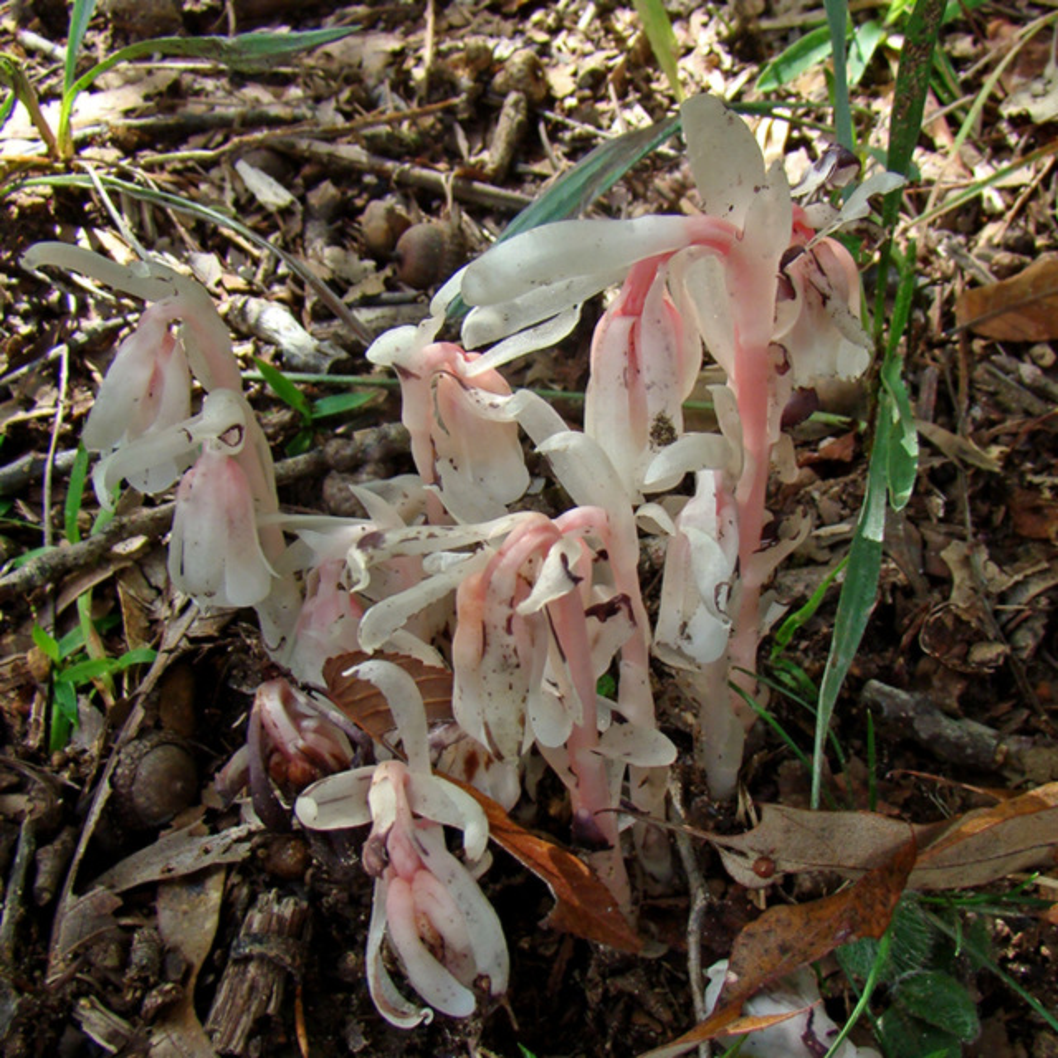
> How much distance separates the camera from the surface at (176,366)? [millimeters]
Roughly 223 mm from the viewpoint.
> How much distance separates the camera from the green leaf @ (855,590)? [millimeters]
Roughly 226 mm from the viewpoint.
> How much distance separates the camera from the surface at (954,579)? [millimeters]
Roughly 283 mm from the viewpoint.
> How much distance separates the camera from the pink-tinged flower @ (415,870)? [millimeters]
Roughly 207 mm from the viewpoint.
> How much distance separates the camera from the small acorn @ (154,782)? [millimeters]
Roughly 260 mm from the viewpoint.
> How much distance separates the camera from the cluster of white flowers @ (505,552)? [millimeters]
Roughly 195 mm from the viewpoint.
